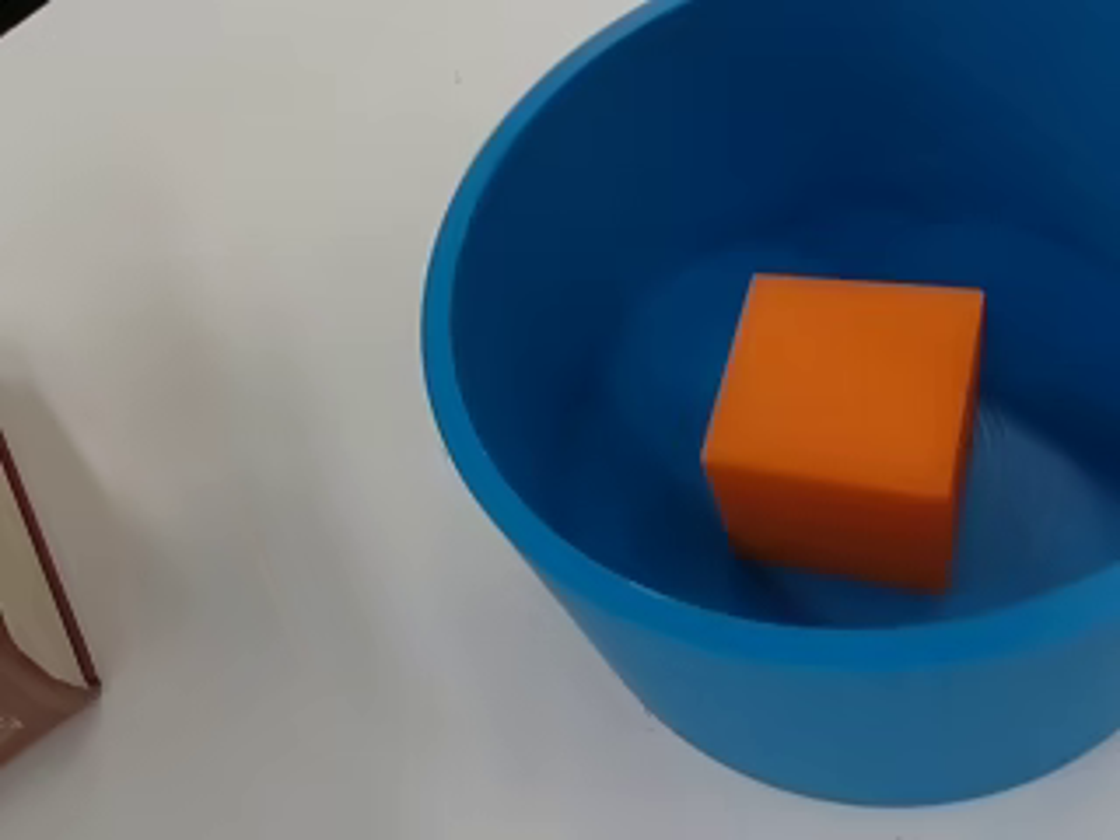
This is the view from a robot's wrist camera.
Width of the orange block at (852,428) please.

5.4 centimetres.

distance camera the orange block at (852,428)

23.0 centimetres.

